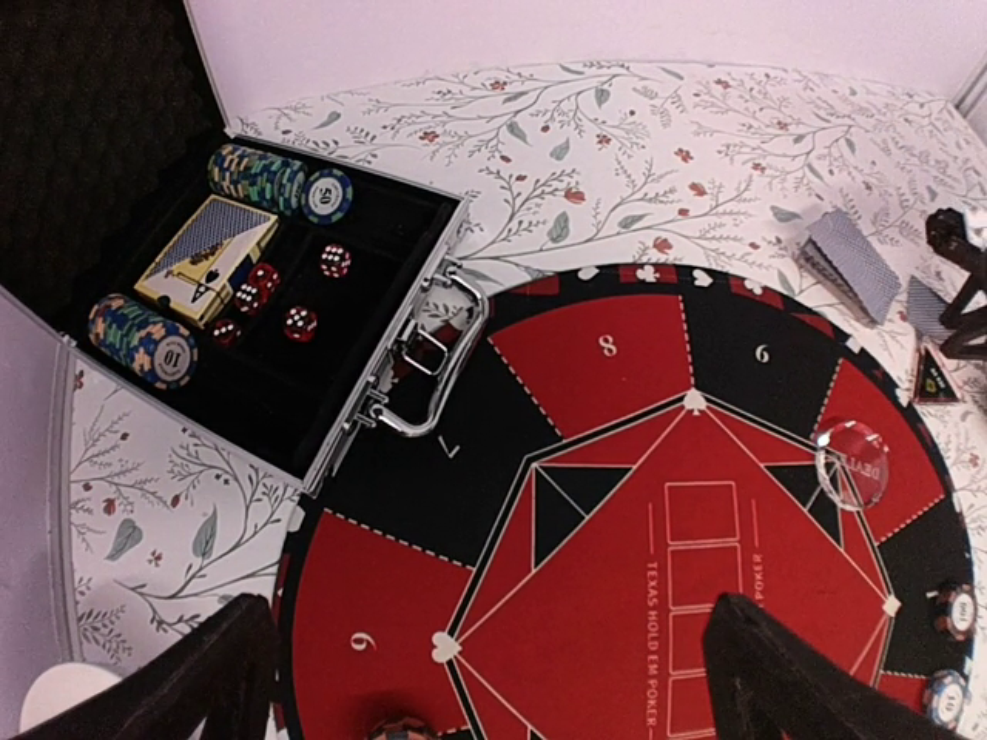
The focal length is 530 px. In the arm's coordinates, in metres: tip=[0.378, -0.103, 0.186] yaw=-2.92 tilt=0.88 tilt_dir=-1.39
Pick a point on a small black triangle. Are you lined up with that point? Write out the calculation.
Small black triangle: at (557, 517)
Where the gripper would land if lowered vertically: (474, 606)
Gap right in the image ≈ 0.045 m
Gap up in the image ≈ 0.047 m
Image right, in the arm's axes = (cos(yaw), sin(yaw)) = (cos(-2.92), sin(-2.92)) = (-0.976, -0.220)
Image up, in the arm's axes = (-sin(yaw), cos(yaw)) = (0.220, -0.976)
Move = gap right · image right + gap up · image up = 0.045 · (-0.976, -0.220) + 0.047 · (0.220, -0.976) = (-0.034, -0.056) m
Target = tip + move = (0.378, -0.103) + (-0.034, -0.056) = (0.344, -0.159) m
Length of the move = √((-0.034)² + (-0.056)²) = 0.066 m
Lined up (within 0.02 m)? 0.066 ≥ 0.02, so no
